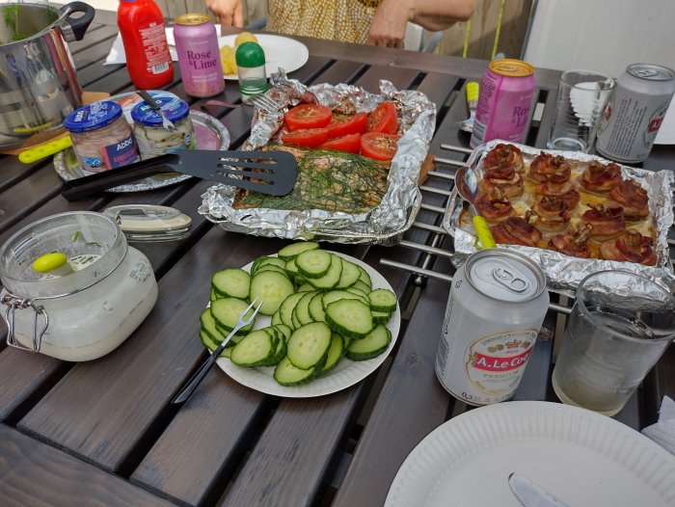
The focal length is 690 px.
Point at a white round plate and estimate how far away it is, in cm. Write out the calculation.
Location: (334, 377)
Opposite edges: (247, 386), (399, 317)
Size in pixels = √((399 − 247)² + (386 − 317)²) = 167 px
Physical size ≈ 14.6 cm
Depth = focal length × physical size / size in pixels = 690 × 14.6 / 167 = 60.3 cm
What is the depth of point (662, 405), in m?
0.582
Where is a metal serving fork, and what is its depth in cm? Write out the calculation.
Location: (214, 356)
Opposite edges: (175, 404), (261, 301)
Size in pixels = √((261 − 175)² + (404 − 301)²) = 134 px
Physical size ≈ 11.7 cm
Depth = focal length × physical size / size in pixels = 690 × 11.7 / 134 = 60.2 cm
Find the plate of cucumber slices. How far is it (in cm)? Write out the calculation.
Location: (302, 322)
Opposite edges: (202, 326), (400, 318)
Size in pixels = √((400 − 202)² + (326 − 318)²) = 198 px
Physical size ≈ 17.8 cm
Depth = focal length × physical size / size in pixels = 690 × 17.8 / 198 = 62.0 cm
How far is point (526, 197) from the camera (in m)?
0.834
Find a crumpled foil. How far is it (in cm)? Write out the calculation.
Location: (326, 221)
Opposite edges: (208, 219), (432, 132)
Size in pixels = √((432 − 208)² + (219 − 132)²) = 240 px
Physical size ≈ 27.3 cm
Depth = focal length × physical size / size in pixels = 690 × 27.3 / 240 = 78.5 cm
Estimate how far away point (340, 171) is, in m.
0.835
